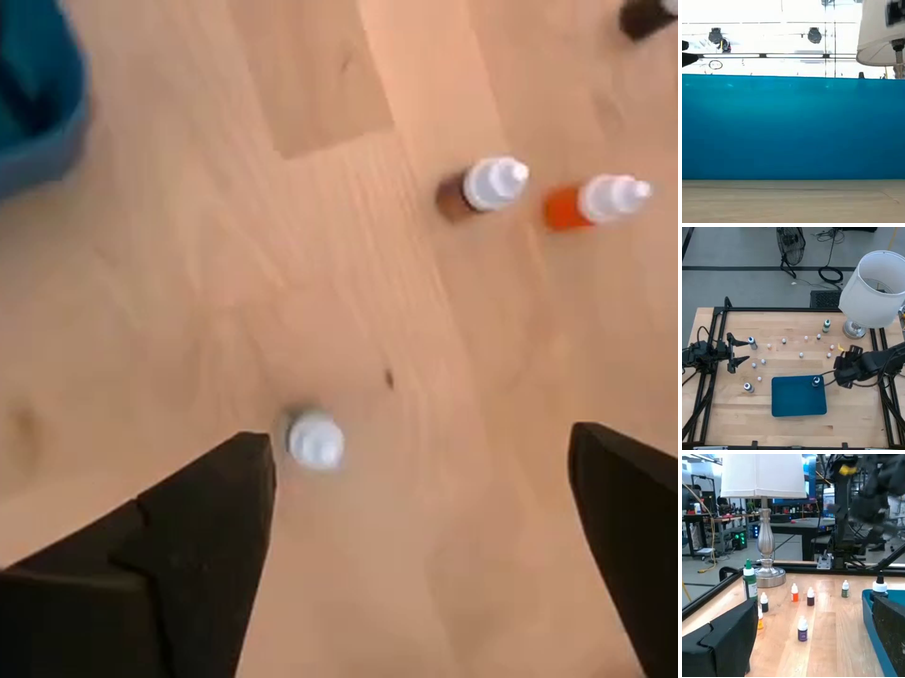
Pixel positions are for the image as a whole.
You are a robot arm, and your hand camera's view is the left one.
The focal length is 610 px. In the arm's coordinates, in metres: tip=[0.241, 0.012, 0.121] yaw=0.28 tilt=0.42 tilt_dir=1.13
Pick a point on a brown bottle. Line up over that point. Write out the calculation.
Brown bottle: pixel (486, 185)
Spot straight below the gripper: (301, 378)
Gap right in the picture ≈ 0.060 m
Gap up in the picture ≈ 0.068 m
Picture right, in the arm's axes = (cos(yaw), sin(yaw)) = (cos(0.28), sin(0.28)) = (0.961, 0.276)
Picture up, in the arm's axes = (-sin(yaw), cos(yaw)) = (-0.276, 0.961)
Move = gap right × picture right + gap up × picture up = 0.060 × (0.961, 0.276) + 0.068 × (-0.276, 0.961) = (0.039, 0.082) m
Target = tip + move = (0.241, 0.012) + (0.039, 0.082) = (0.280, 0.094) m
Distance to move = √(0.039² + 0.082²) = 0.091 m
Lined up before moving (within 0.02 m)? 0.091 ≥ 0.02, so no
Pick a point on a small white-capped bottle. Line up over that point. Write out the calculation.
Small white-capped bottle: pixel (313, 439)
Spot straight below the gripper: (301, 378)
Gap right in the picture ≈ 0.000 m
Gap up in the picture ≈ -0.018 m
Picture right, in the arm's axes = (cos(yaw), sin(yaw)) = (cos(0.28), sin(0.28)) = (0.961, 0.276)
Picture up, in the arm's axes = (-sin(yaw), cos(yaw)) = (-0.276, 0.961)
Move = gap right × picture right + gap up × picture up = 0.000 × (0.961, 0.276) + (-0.018) × (-0.276, 0.961) = (0.005, -0.017) m
Target = tip + move = (0.241, 0.012) + (0.005, -0.017) = (0.246, -0.005) m
Distance to move = √(0.005² + (-0.017)²) = 0.018 m
Lined up before moving (within 0.02 m)? 0.018 < 0.02, so yes
